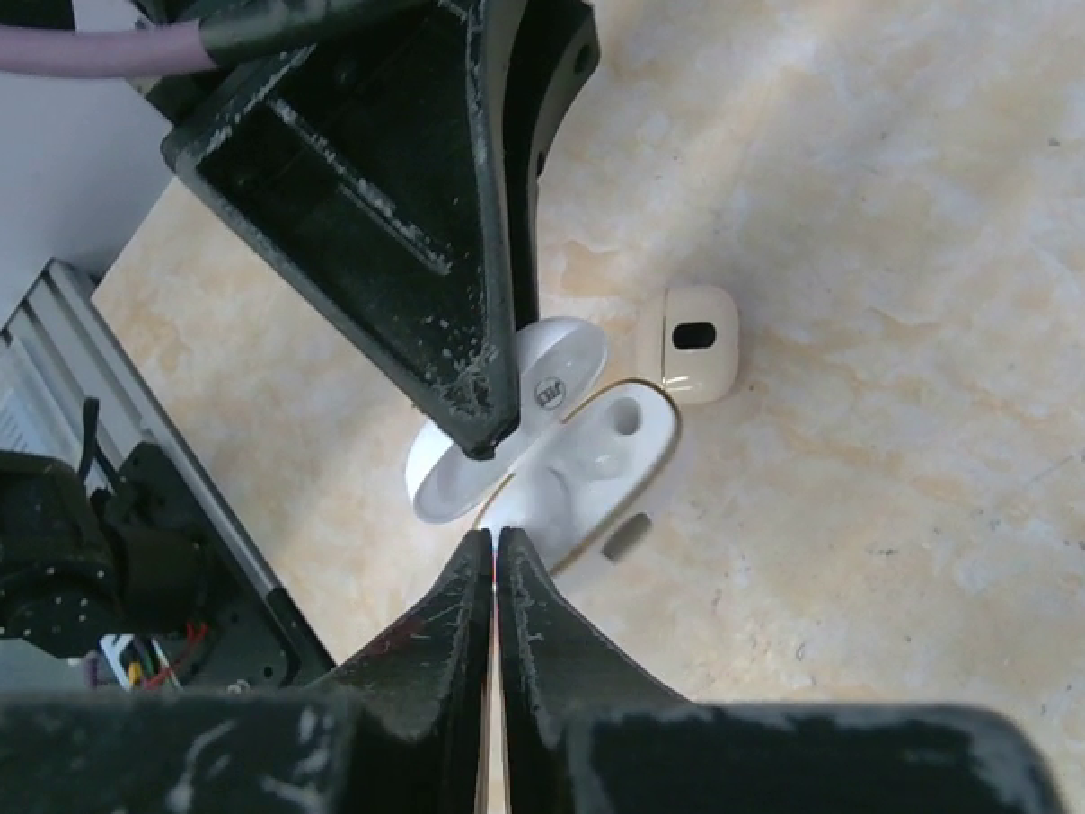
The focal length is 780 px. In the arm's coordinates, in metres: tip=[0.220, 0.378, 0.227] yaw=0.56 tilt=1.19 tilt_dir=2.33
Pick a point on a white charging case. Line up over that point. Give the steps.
White charging case: at (577, 471)
Going straight down, the gripper lands at: (725, 607)
Error right in the image ≈ 0.010 m (as if seen from straight overhead; perspective puts the point's pixel left of the landing spot)
Error up in the image ≈ 0.016 m
Image right, in the arm's axes = (cos(yaw), sin(yaw)) = (cos(0.56), sin(0.56)) = (0.847, 0.531)
Image up, in the arm's axes = (-sin(yaw), cos(yaw)) = (-0.531, 0.847)
Move = error right × image right + error up × image up = 0.010 × (0.847, 0.531) + 0.016 × (-0.531, 0.847) = (0.000, 0.019) m
Goal = tip + move = (0.220, 0.378) + (0.000, 0.019) = (0.220, 0.397) m
Length of the move = √(0.000² + 0.019²) = 0.019 m
Lined up to begin with (within 0.02 m)? 0.019 < 0.02, so yes
